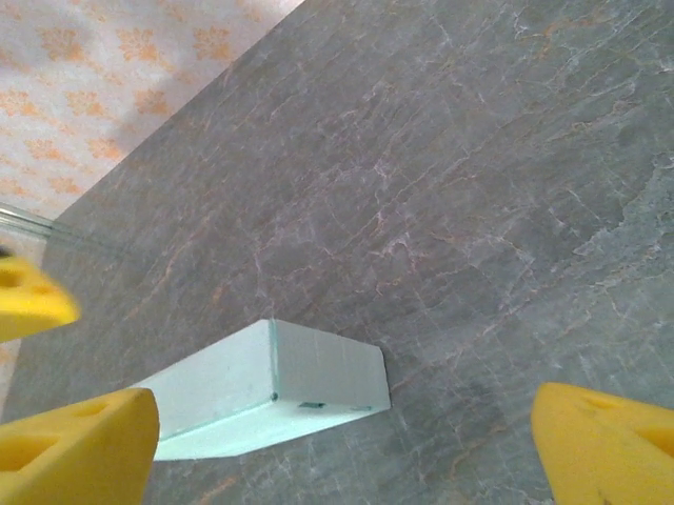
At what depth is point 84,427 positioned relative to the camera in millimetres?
72

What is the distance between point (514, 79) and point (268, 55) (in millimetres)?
334

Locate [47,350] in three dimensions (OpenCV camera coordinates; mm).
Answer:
(-462, 160, 641)

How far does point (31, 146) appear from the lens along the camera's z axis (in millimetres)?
666

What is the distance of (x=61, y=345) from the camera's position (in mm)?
613

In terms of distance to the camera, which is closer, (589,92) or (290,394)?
(290,394)

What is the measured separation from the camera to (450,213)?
284 millimetres

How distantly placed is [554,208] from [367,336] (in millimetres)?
147

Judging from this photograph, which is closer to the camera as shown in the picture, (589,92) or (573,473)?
(573,473)

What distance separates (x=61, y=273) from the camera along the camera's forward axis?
716mm

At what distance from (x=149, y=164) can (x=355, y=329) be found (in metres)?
0.49

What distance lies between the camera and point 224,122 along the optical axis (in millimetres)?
526

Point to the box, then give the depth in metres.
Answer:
(269, 384), 0.192 metres

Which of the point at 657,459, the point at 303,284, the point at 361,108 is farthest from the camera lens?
the point at 361,108

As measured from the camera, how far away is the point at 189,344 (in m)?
0.42

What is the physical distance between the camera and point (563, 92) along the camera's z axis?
262mm

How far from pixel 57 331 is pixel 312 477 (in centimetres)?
55.8

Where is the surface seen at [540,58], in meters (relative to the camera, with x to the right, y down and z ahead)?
(0.137, -0.131, 0.280)
